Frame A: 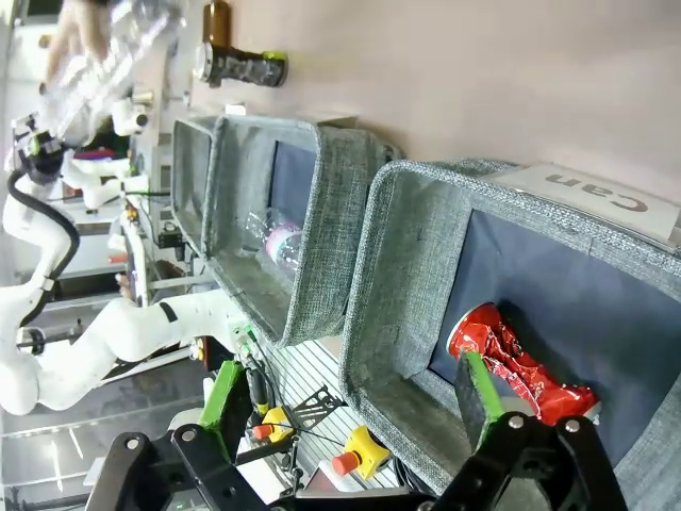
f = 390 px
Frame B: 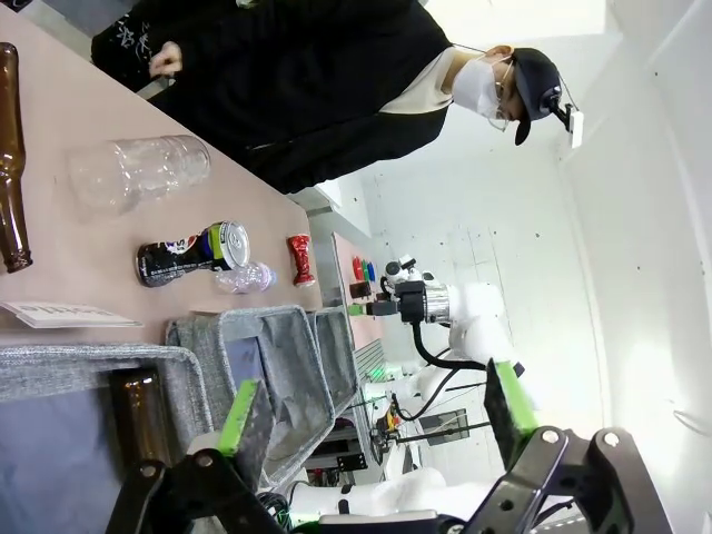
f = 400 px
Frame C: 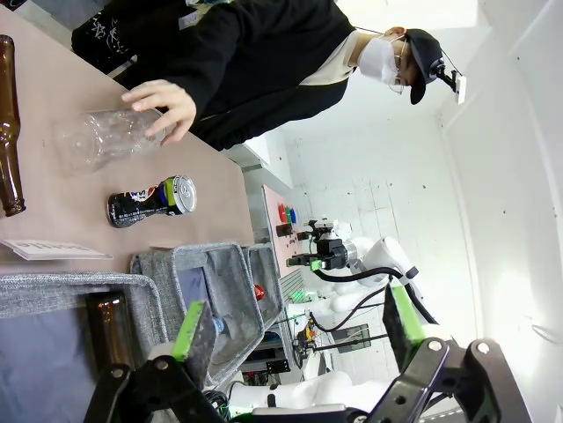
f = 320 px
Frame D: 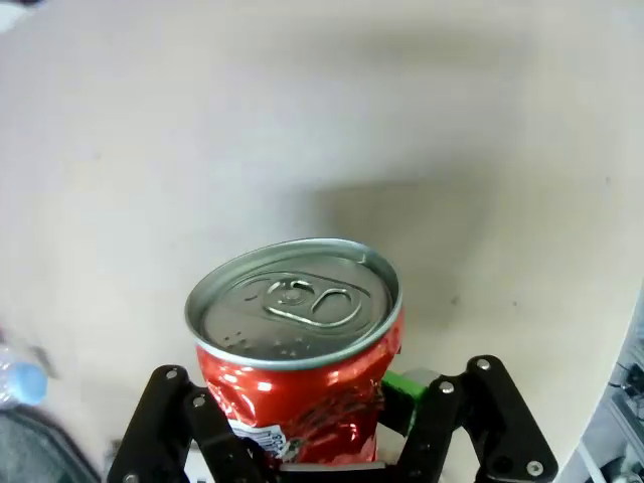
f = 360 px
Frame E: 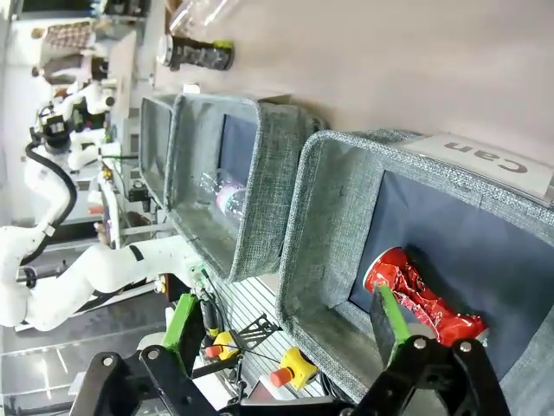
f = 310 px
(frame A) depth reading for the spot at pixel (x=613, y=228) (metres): 0.151
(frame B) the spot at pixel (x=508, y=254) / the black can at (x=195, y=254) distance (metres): 3.341
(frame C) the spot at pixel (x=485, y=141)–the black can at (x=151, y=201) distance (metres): 3.119
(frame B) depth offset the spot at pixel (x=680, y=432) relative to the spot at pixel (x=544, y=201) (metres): -1.331
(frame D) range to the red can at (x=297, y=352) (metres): 0.099
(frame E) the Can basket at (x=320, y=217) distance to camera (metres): 0.328
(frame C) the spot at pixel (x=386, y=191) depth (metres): 3.426
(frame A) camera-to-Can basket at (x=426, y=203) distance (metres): 0.316
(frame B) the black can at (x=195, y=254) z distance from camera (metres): 0.423
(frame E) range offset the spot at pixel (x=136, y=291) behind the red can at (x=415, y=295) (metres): 3.275
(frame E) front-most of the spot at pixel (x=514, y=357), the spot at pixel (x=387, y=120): spot at pixel (x=514, y=357)
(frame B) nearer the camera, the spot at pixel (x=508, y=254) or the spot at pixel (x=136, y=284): spot at pixel (x=136, y=284)
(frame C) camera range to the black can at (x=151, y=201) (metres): 0.425
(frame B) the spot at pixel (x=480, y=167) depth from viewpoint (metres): 3.459
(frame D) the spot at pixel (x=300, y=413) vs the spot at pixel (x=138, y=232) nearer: spot at pixel (x=300, y=413)
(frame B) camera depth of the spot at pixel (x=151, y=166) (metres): 0.488
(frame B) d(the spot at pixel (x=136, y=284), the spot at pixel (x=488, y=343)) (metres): 0.660
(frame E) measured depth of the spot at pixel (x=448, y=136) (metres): 0.241
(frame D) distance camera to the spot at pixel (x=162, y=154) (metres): 0.161
